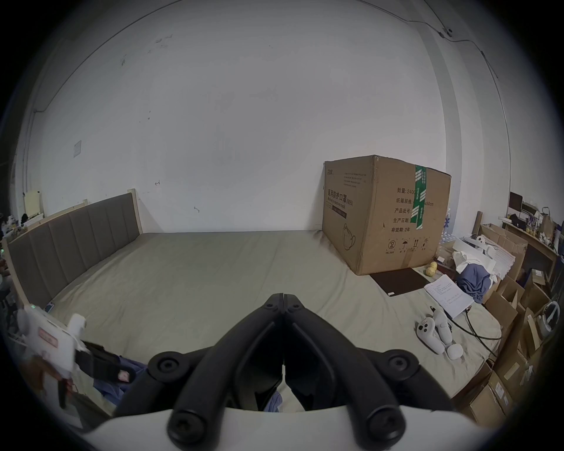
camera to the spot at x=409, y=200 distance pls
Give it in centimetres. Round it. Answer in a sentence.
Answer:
Its depth is about 56 cm.
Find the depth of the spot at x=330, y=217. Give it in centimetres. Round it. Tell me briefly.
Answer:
Around 104 cm.
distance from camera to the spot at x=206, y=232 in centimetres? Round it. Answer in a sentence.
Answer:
The camera is 114 cm from the spot at x=206, y=232.
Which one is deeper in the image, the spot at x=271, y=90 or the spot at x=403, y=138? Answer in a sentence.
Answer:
It's the spot at x=403, y=138.
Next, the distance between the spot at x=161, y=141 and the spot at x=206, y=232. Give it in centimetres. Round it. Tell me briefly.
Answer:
Around 81 cm, point to point.
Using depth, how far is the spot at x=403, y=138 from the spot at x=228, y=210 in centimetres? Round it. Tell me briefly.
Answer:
Roughly 155 cm.
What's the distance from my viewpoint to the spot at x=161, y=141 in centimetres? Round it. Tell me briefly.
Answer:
About 94 cm.
